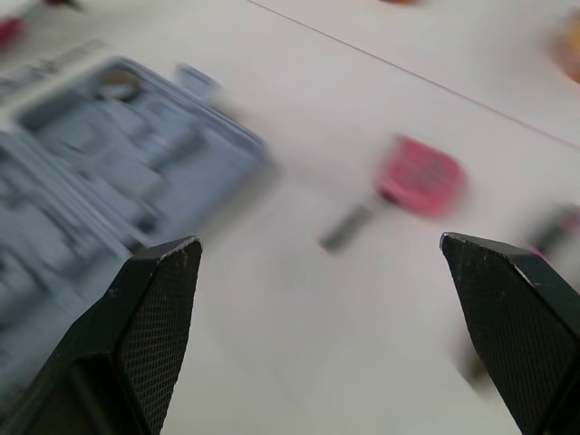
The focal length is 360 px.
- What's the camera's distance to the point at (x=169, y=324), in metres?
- About 0.076 metres
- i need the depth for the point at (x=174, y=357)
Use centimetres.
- About 7.8 centimetres
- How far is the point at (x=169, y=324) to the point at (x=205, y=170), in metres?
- About 0.212 metres
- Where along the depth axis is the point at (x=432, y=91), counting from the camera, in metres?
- About 0.336 metres
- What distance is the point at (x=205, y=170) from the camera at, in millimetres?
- About 276 millimetres
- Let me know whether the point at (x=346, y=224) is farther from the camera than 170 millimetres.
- Yep
